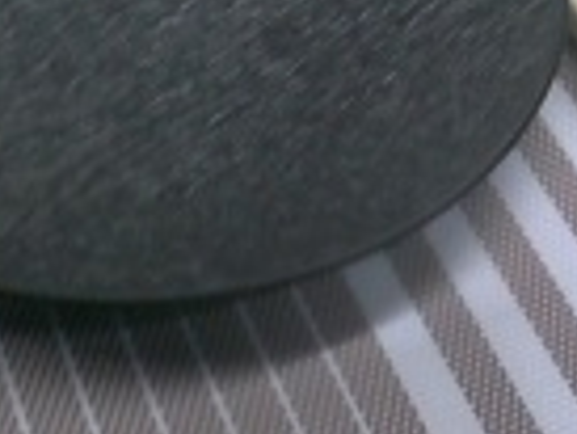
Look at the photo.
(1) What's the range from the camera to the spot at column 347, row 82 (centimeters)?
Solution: approximately 22.6cm
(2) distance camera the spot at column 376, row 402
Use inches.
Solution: approximately 7.6in
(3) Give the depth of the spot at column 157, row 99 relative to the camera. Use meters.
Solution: approximately 0.225m
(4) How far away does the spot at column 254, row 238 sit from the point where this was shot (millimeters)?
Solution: approximately 193mm
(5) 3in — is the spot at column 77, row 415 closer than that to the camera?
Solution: no
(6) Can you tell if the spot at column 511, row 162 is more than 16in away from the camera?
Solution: no
